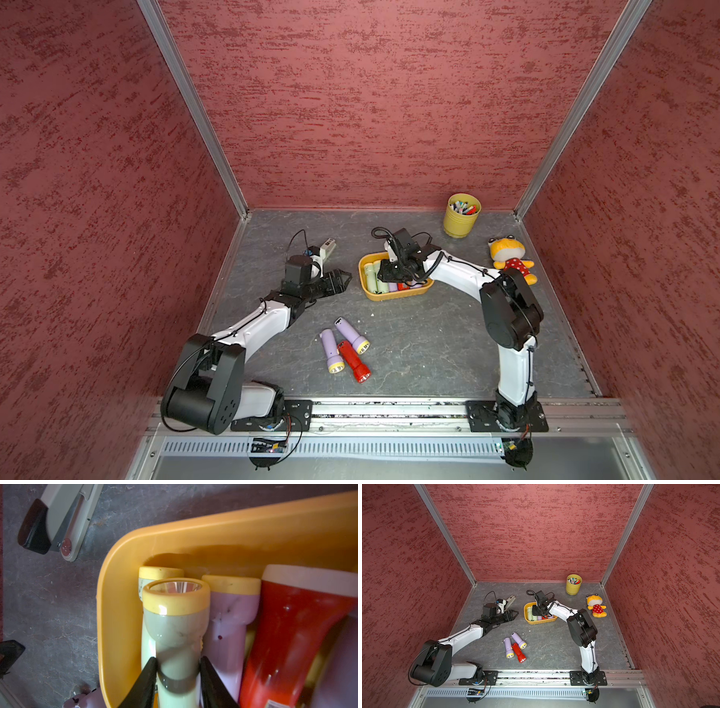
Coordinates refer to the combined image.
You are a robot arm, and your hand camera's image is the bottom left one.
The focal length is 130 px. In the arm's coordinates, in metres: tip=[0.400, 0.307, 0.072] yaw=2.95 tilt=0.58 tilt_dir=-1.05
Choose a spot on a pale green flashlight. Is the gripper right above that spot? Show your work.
Pale green flashlight: at (174, 628)
Going straight down, the gripper lands at: (177, 665)
Error right in the picture ≈ 0.004 m
Error up in the picture ≈ 0.030 m
Picture right, in the arm's axes = (cos(yaw), sin(yaw)) = (cos(2.95), sin(2.95)) = (-0.982, 0.190)
Picture up, in the arm's axes = (-sin(yaw), cos(yaw)) = (-0.190, -0.982)
Move = error right × picture right + error up × picture up = 0.004 × (-0.982, 0.190) + 0.030 × (-0.190, -0.982) = (-0.010, -0.029) m
New position = tip + move = (0.400, 0.307) + (-0.010, -0.029) = (0.390, 0.278) m
Distance to move = √((-0.010)² + (-0.029)²) = 0.031 m
Lined up (within 0.02 m)? 0.031 ≥ 0.02, so no
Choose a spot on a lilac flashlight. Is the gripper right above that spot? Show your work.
Lilac flashlight: at (230, 616)
Going straight down, the gripper lands at: (177, 665)
Error right in the picture ≈ 0.036 m
Error up in the picture ≈ 0.035 m
Picture right, in the arm's axes = (cos(yaw), sin(yaw)) = (cos(2.95), sin(2.95)) = (-0.982, 0.190)
Picture up, in the arm's axes = (-sin(yaw), cos(yaw)) = (-0.190, -0.982)
Move = error right × picture right + error up × picture up = 0.036 × (-0.982, 0.190) + 0.035 × (-0.190, -0.982) = (-0.042, -0.028) m
New position = tip + move = (0.400, 0.307) + (-0.042, -0.028) = (0.358, 0.279) m
Distance to move = √((-0.042)² + (-0.028)²) = 0.050 m
Lined up (within 0.02 m)? 0.050 ≥ 0.02, so no
